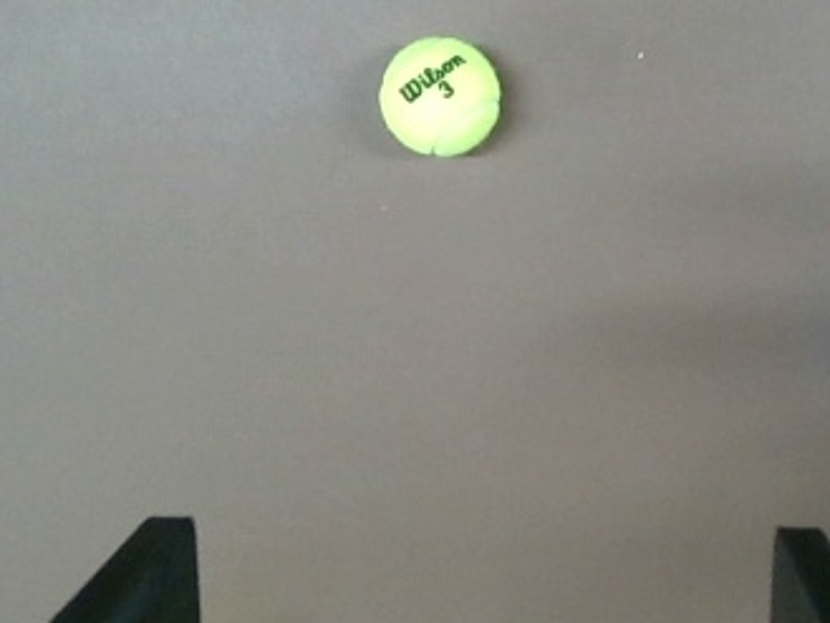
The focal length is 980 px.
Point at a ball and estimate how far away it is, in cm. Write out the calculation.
Position in the image: (442, 87)
Opposite edges: (379, 97), (500, 97)
Size in the image = 500 - 379 = 121 px
True size ≈ 6.8 cm
Distance = focal length × true size / size in the image = 980 × 6.8 / 121 = 55.1 cm
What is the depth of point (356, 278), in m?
0.61
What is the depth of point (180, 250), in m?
0.61
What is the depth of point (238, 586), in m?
0.64
